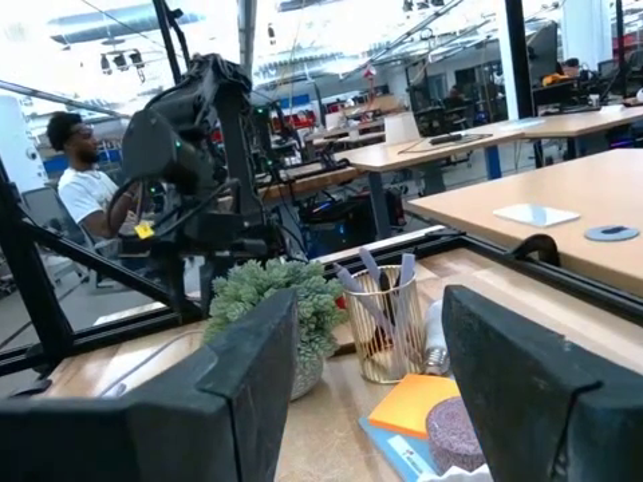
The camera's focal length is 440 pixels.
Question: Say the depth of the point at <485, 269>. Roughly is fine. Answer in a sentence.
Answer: The point at <485, 269> has a depth from the camera of 67 cm.

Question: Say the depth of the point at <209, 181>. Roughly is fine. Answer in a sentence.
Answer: The point at <209, 181> has a depth from the camera of 53 cm.

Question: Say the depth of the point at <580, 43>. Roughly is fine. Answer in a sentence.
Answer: The point at <580, 43> has a depth from the camera of 372 cm.

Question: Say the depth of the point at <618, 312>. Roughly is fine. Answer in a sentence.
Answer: The point at <618, 312> has a depth from the camera of 47 cm.

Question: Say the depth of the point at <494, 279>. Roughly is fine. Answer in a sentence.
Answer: The point at <494, 279> has a depth from the camera of 63 cm.

